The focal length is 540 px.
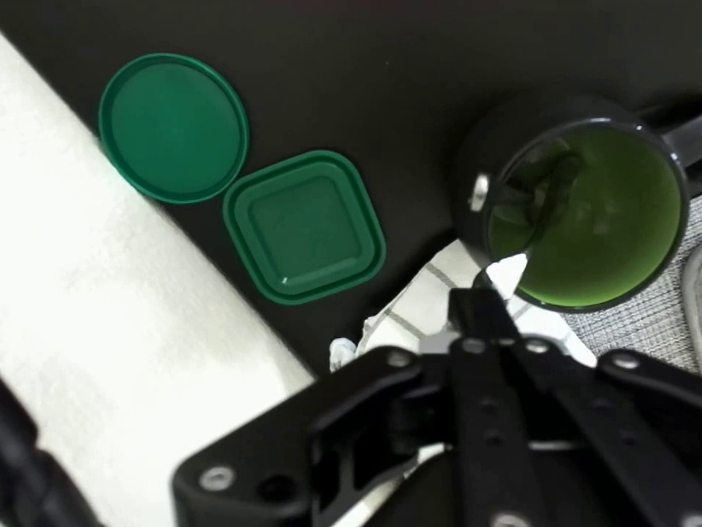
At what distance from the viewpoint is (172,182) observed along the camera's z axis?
0.337m

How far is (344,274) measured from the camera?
349mm

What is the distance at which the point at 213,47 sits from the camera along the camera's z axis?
31.2 cm

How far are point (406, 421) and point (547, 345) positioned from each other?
0.039 meters

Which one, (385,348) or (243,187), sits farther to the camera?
(243,187)

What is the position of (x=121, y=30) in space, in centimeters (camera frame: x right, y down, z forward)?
(-13.0, -13.3, 31.2)

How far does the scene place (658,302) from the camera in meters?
0.348

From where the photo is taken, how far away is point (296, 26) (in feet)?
1.001

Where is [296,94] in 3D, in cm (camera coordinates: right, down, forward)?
(-3.2, -10.0, 31.8)

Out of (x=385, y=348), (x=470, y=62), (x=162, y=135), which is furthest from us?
(x=162, y=135)

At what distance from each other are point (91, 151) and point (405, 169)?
0.610ft

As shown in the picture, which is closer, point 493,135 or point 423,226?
point 493,135

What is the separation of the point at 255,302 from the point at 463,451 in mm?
295

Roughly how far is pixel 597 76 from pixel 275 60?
18.5cm

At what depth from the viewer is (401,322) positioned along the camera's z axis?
333 mm

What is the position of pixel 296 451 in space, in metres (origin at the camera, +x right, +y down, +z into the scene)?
(-0.009, 0.032, 0.091)

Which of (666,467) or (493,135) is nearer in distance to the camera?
(666,467)

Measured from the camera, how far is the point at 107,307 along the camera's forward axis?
0.254 meters

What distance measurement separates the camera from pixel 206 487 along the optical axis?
0.084 metres

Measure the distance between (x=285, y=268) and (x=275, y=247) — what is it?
0.016 m

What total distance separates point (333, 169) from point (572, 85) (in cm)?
14.8

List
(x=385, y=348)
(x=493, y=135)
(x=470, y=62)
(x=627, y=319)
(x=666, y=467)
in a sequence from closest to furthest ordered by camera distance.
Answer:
1. (x=666, y=467)
2. (x=385, y=348)
3. (x=493, y=135)
4. (x=470, y=62)
5. (x=627, y=319)

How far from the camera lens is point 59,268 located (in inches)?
9.55
